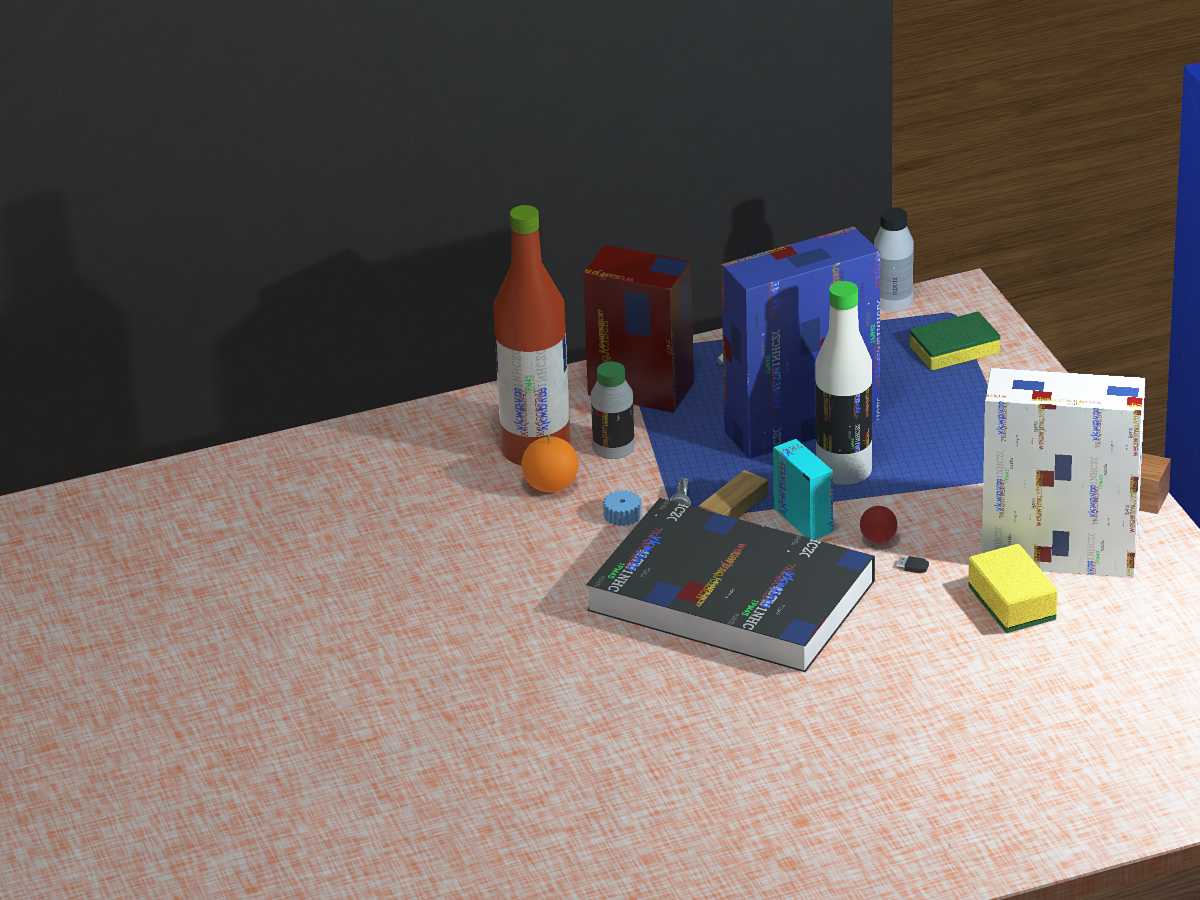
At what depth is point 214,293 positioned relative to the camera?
5066mm

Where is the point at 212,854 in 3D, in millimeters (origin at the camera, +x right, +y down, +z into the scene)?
(-375, 392, 4258)

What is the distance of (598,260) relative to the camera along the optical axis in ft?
15.79

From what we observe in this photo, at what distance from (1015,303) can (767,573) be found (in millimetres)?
2050

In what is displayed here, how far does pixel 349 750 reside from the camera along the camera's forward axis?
438.3 cm

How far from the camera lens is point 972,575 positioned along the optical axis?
14.939 feet

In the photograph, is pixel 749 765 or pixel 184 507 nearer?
pixel 749 765

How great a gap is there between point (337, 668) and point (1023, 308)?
2244mm

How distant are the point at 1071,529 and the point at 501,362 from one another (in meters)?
0.64

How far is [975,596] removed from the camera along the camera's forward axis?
4559 millimetres

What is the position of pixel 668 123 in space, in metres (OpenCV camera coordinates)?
(0.080, -0.383, 5.163)

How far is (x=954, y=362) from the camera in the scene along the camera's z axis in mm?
4909

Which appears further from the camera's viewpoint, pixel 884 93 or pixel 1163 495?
pixel 884 93

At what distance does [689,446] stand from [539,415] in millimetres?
177

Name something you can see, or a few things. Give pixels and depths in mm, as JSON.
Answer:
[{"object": "block", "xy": [737, 495], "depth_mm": 4685}]

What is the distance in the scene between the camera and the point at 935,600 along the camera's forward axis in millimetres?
4556

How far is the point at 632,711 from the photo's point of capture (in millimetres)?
4420

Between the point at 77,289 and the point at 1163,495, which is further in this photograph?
the point at 77,289
